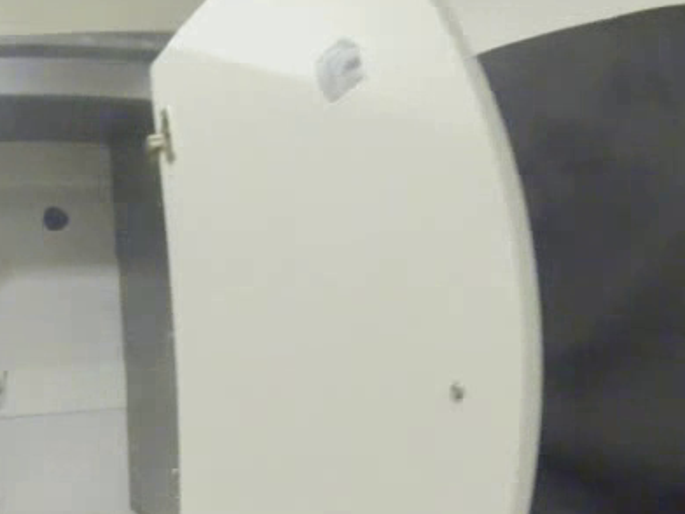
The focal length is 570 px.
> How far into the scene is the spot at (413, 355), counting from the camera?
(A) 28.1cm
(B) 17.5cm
A
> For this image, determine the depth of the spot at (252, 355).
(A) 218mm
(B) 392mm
B
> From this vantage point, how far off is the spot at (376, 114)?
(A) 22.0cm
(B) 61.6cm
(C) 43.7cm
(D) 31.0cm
D
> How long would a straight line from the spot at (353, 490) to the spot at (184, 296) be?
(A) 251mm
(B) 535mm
A
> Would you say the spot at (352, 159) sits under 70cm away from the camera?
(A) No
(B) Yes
B
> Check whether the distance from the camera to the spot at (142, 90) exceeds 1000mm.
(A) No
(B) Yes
A
